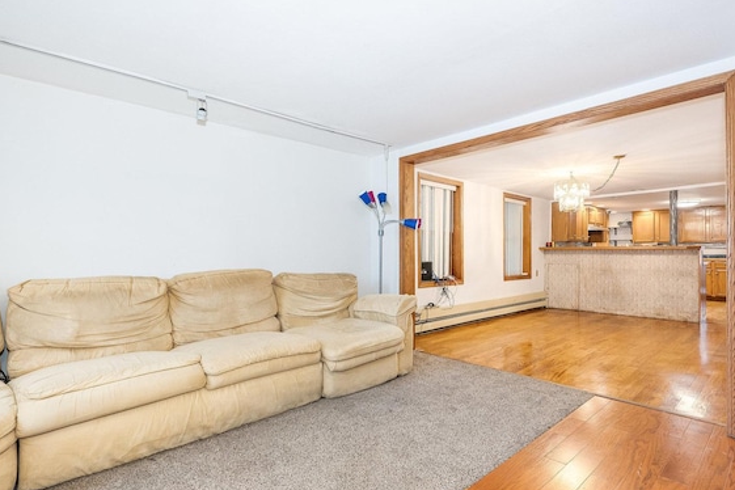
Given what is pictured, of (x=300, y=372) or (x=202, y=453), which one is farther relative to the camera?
(x=300, y=372)

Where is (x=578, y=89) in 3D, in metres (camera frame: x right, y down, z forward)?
(1.48, -1.09, 2.83)

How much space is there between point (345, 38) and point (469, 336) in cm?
394

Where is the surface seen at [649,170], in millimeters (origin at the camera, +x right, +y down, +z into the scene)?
(3678, -965, 5264)

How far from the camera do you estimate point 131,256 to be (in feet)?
9.38

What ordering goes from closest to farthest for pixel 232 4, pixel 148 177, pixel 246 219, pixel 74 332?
pixel 232 4 → pixel 74 332 → pixel 148 177 → pixel 246 219

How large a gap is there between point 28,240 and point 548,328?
5.77 meters

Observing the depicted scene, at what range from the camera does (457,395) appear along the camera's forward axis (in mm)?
2958

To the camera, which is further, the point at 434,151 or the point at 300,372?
the point at 434,151

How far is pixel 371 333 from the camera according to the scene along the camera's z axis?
120 inches

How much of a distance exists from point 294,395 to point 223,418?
0.50 meters

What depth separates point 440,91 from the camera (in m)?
2.81

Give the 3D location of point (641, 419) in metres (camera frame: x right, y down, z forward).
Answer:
(1.75, 1.12, 2.54)

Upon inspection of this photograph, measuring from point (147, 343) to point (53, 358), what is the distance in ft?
1.62

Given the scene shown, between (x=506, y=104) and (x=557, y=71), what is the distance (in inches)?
22.0

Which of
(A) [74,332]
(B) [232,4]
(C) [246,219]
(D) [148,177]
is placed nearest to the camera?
(B) [232,4]

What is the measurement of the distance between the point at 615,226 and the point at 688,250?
4.27 metres

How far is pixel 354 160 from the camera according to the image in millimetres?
4458

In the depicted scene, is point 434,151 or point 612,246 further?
point 612,246

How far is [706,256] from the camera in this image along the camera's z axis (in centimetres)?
875

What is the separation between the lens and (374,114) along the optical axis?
10.7 feet

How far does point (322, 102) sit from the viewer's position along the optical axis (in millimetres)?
3002

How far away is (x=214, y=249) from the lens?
330 cm
